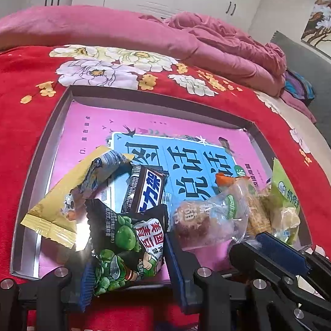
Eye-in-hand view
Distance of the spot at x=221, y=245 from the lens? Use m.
Approx. 0.160m.

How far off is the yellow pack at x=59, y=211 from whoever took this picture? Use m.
Approx. 0.099m.

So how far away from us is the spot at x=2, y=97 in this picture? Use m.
Approx. 0.189m.

